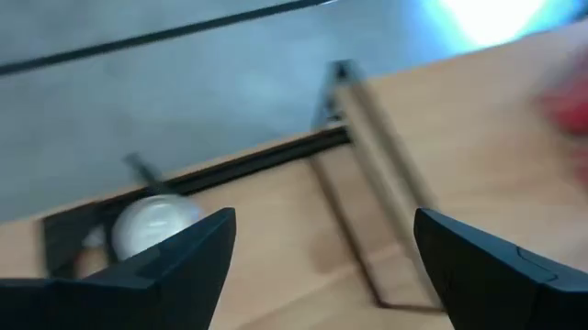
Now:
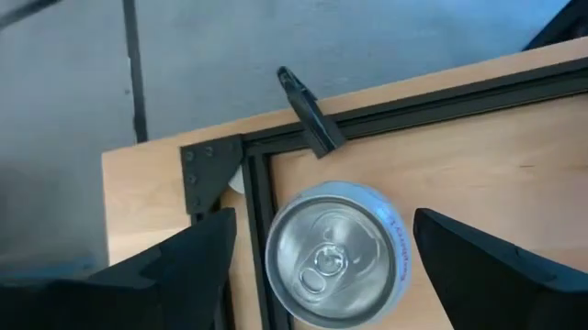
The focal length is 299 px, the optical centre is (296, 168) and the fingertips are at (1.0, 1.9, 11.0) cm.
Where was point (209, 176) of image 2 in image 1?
[65, 238]
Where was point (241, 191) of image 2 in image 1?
[96, 245]
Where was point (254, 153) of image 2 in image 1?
[107, 215]
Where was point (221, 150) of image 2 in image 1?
[77, 217]
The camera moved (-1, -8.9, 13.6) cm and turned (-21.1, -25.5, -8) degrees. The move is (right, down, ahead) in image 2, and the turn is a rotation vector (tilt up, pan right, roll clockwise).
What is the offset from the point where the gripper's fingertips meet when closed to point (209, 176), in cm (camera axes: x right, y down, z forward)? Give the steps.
In image 1: (65, 238)
Lens distortion: small
Without the rotation = (65, 238) rotated by (21.1, 25.5, 8) degrees = (233, 104)
Parallax in y = 104 − 176 = -72 px
Pixels from centre = 104 − 168 = -64 px
Depth = (focal length × move down − pixels from centre × move ahead) ÷ parallax = (299 × (-8.9) − (-64) × 13.6) ÷ (-72) = (-2661.1 − (-870.4)) ÷ (-72) = -1790.7 ÷ (-72) = 24.9 cm
Right of the camera = (x − centre x) × depth ÷ focal length = (209 − 296) × 24.9 ÷ 299 = -7.2 cm
Down from the camera = (y − centre y) × depth ÷ focal length = (176 − 168) × 24.9 ÷ 299 = 0.7 cm
Offset = (right, down, depth) − fingertips = (-7.2, 0.7, 24.9) − (1.0, 1.9, 11.0) = (-8.2, -1.2, 13.9) cm
Between the fingers? no
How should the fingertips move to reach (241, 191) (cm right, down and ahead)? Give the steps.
In image 1: (96, 245)
Lens distortion: small
Without the rotation = (96, 245) rotated by (21.1, 25.5, 8) degrees = (254, 113)
Parallax in y = 113 − 191 = -78 px
Pixels from centre = 113 − 168 = -55 px
Depth = (focal length × move down − pixels from centre × move ahead) ÷ parallax = (299 × (-8.9) − (-55) × 13.6) ÷ (-78) = (-2661.1 − (-748)) ÷ (-78) = -1913.1 ÷ (-78) = 24.5 cm
Right of the camera = (x − centre x) × depth ÷ focal length = (241 − 296) × 24.5 ÷ 299 = -4.5 cm
Down from the camera = (y − centre y) × depth ÷ focal length = (191 − 168) × 24.5 ÷ 299 = 1.9 cm
Offset = (right, down, depth) − fingertips = (-4.5, 1.9, 24.5) − (1.0, 1.9, 11.0) = (-5.5, 0.0, 13.5) cm
Between the fingers? no
